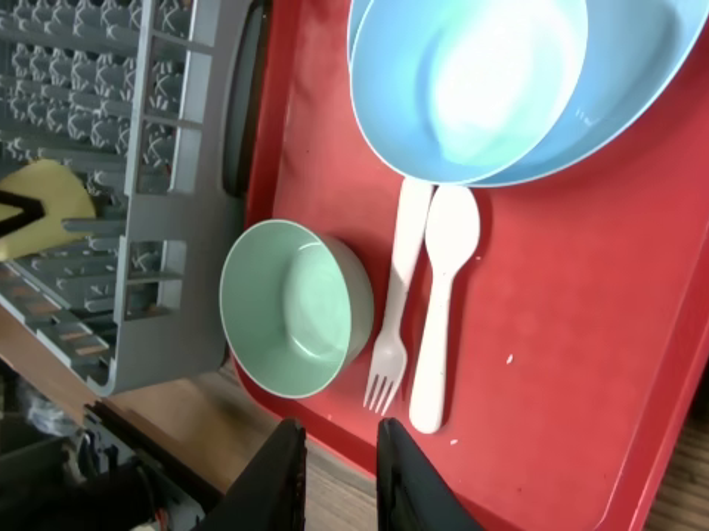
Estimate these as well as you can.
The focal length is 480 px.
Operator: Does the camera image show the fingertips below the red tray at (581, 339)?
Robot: Yes
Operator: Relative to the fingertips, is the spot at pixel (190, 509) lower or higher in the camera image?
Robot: Lower
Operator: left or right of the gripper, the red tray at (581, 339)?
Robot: Right
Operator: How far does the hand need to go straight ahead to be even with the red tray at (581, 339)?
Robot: 14 cm
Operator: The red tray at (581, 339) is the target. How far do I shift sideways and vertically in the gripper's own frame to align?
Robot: 13 cm right, 7 cm down
